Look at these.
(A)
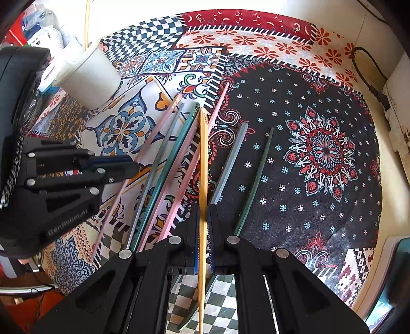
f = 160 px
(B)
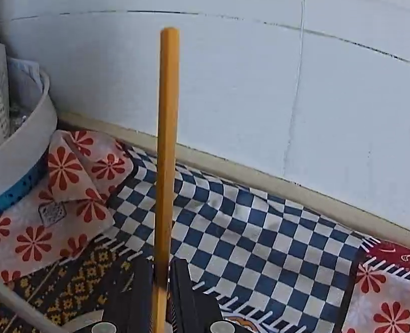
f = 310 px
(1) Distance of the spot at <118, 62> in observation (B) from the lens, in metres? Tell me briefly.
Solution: Approximately 0.250 m.
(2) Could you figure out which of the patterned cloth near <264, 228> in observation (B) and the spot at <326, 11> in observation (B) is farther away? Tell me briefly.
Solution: The farther one is the patterned cloth near <264, 228> in observation (B).
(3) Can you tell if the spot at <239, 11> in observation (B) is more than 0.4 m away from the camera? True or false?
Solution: False
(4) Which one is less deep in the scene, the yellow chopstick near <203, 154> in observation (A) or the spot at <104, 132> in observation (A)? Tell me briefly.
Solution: Closer: the yellow chopstick near <203, 154> in observation (A)
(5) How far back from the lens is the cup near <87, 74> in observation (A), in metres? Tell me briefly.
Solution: It's 0.147 m away.
